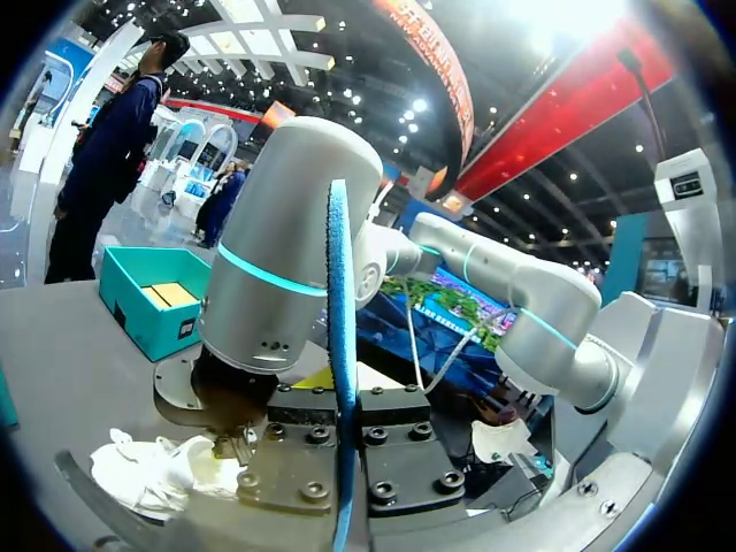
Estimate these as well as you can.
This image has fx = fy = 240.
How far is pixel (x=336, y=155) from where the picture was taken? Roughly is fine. about 14 centimeters
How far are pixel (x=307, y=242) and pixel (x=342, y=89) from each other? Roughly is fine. about 592 centimeters
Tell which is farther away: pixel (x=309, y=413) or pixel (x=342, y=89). pixel (x=342, y=89)
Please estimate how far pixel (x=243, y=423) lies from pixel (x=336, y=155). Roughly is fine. about 23 centimeters
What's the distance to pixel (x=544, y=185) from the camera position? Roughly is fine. about 373 centimeters
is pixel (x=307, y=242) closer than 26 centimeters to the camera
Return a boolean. true
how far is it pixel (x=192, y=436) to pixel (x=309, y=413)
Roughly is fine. about 42 centimeters
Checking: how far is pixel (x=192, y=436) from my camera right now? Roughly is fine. about 28 centimeters
